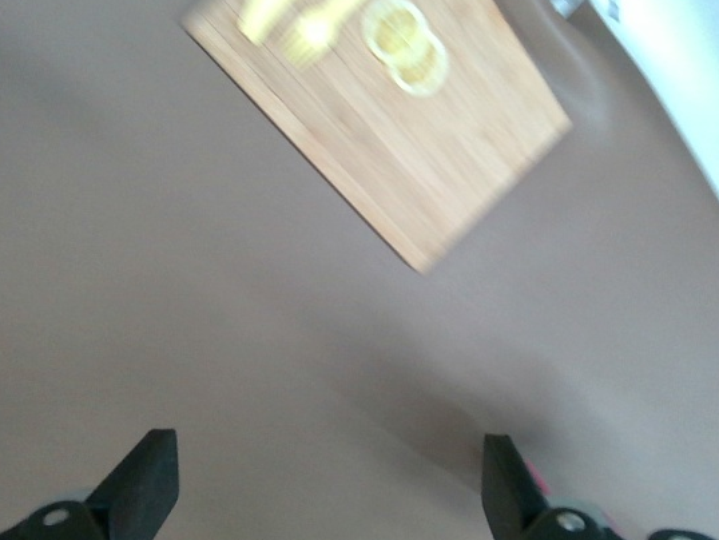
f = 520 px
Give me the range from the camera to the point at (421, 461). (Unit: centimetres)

The point at (421, 461) has a depth from the camera of 65.6 cm.

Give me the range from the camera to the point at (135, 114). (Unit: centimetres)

The point at (135, 114) has a depth from the camera of 45.5 cm.

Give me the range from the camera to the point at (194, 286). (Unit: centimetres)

The point at (194, 286) has a depth from the camera of 51.4 cm.

